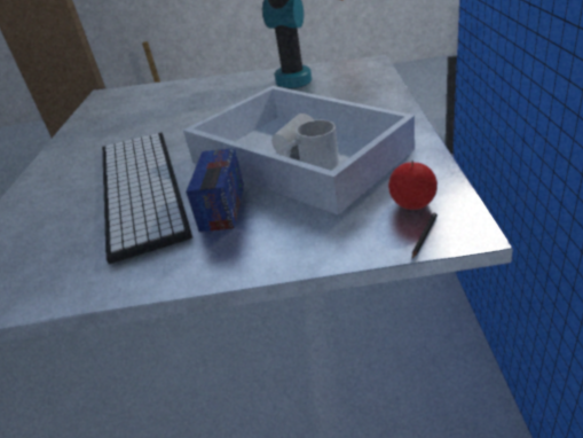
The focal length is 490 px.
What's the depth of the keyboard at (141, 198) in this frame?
Roughly 92.5 centimetres.
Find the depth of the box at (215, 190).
Roughly 78.6 centimetres.
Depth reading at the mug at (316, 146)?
Roughly 90.0 centimetres.
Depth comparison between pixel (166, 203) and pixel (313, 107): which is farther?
Pixel (313, 107).
